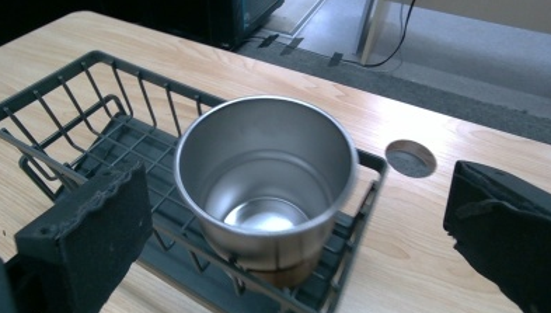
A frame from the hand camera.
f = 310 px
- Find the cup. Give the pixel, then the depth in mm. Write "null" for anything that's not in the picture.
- (x=269, y=176), 182mm
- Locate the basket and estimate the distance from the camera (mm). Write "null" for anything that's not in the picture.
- (x=80, y=115), 240mm
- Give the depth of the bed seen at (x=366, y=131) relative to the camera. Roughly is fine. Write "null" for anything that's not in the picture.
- null
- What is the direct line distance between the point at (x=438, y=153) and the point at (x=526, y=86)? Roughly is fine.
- I get 1625mm.
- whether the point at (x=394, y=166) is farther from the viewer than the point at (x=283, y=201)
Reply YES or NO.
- YES.
